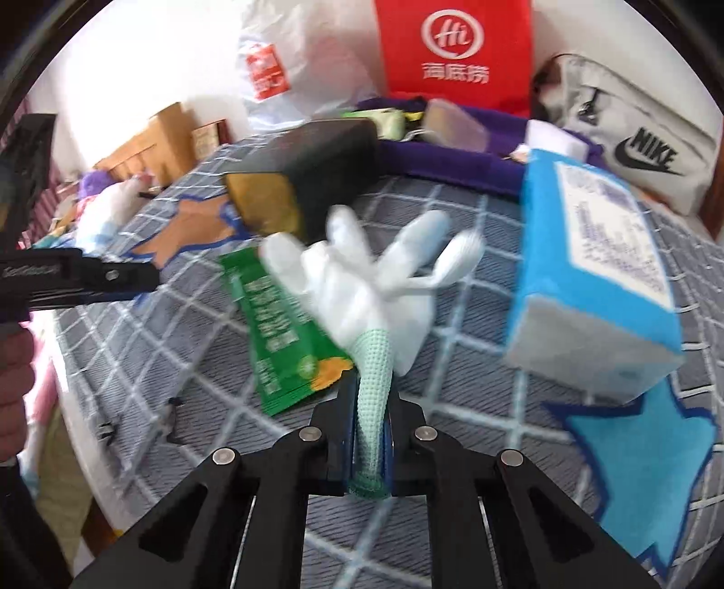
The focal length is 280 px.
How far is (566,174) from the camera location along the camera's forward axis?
12.9cm

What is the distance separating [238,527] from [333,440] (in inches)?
1.56

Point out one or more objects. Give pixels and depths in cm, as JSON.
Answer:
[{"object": "white glove", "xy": [362, 290], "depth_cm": 12.6}, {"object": "blue tissue pack", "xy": [593, 272], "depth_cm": 8.3}, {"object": "green sachet", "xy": [276, 326], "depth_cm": 14.5}]

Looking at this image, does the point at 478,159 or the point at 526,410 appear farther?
the point at 478,159

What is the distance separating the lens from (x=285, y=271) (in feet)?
0.48

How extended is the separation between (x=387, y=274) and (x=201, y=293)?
0.14 metres

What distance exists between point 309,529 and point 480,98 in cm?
48.6

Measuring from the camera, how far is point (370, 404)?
0.311 ft

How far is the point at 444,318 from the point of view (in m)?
0.15

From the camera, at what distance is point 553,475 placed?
0.09 m

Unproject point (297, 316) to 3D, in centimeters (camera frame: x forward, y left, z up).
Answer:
(14.7, 3.8, -0.5)

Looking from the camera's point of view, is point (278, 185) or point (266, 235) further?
point (266, 235)

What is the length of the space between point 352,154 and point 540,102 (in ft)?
1.10

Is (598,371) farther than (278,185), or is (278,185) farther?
(278,185)

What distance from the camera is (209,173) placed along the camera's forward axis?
13.34 inches

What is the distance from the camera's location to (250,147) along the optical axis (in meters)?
0.37

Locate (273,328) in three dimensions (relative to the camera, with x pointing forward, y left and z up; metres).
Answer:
(0.144, 0.051, -0.011)

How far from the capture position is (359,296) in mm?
125
